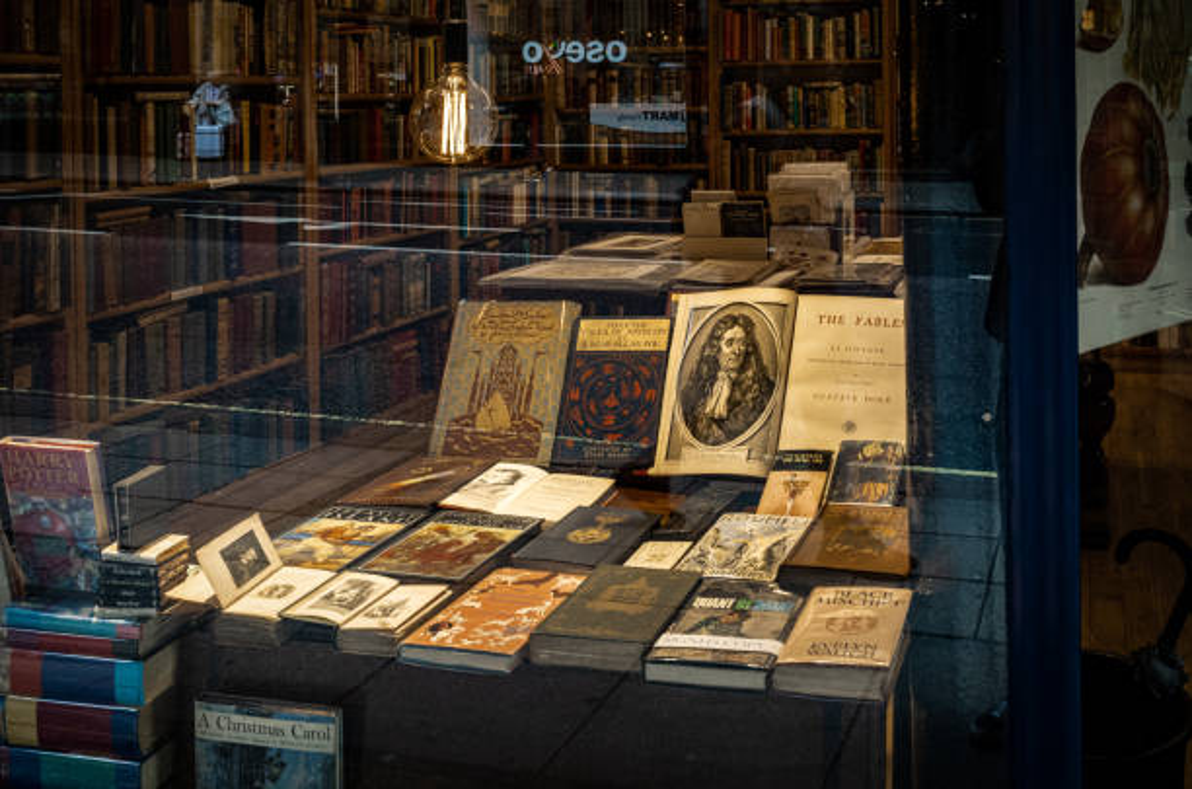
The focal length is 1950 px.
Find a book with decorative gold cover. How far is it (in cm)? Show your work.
Pixel: (489, 620)
Opposite edges: (404, 661), (583, 575)
Span in pixels = sqrt((583 - 404)^2 + (661 - 575)^2) = 199 px
True span: about 25.3 cm
Distance from the camera = focal length * true span / span in pixels = 1950 * 25.3 / 199 = 247.9 cm
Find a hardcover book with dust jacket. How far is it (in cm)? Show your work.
Pixel: (503, 380)
Opposite edges: (474, 456), (534, 302)
Span in pixels = sqrt((534 - 474)^2 + (456 - 302)^2) = 165 px
True span: about 24.3 cm
Distance from the camera = focal length * true span / span in pixels = 1950 * 24.3 / 165 = 287.2 cm
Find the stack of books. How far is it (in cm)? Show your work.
Pixel: (141, 575)
Opposite edges: (96, 608), (189, 544)
Span in pixels = sqrt((189 - 96)^2 + (608 - 544)^2) = 113 px
True span: about 15.2 cm
Distance from the camera = focal length * true span / span in pixels = 1950 * 15.2 / 113 = 262.3 cm
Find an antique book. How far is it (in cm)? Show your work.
Pixel: (725, 382)
Opposite edges: (704, 472), (746, 289)
Span in pixels = sqrt((746 - 704)^2 + (472 - 289)^2) = 188 px
True span: about 26.2 cm
Distance from the camera = focal length * true span / span in pixels = 1950 * 26.2 / 188 = 271.8 cm
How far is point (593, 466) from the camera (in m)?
2.778
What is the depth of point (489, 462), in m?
2.829
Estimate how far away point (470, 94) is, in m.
2.968
